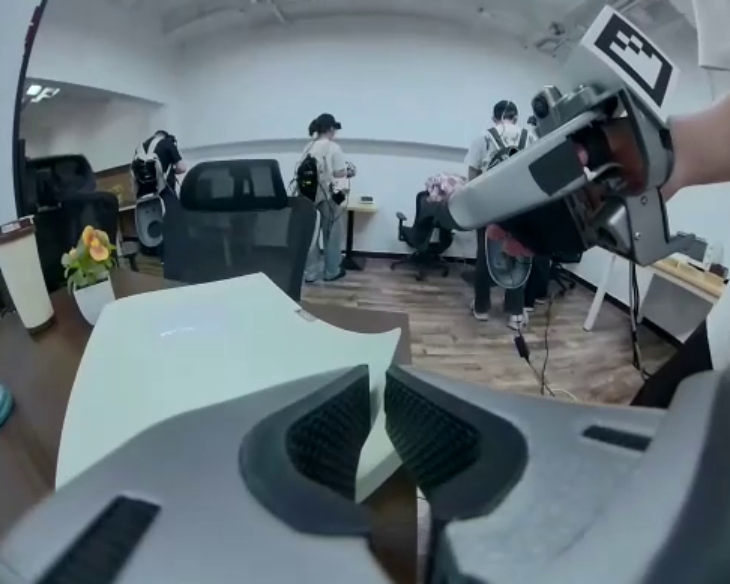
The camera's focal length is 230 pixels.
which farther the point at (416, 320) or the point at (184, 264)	the point at (416, 320)
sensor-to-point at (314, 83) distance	1.94 m
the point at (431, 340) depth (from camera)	1.48 m
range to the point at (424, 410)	0.08 m
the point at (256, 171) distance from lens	0.61 m
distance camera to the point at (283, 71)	1.86 m
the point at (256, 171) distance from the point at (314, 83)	2.44 m
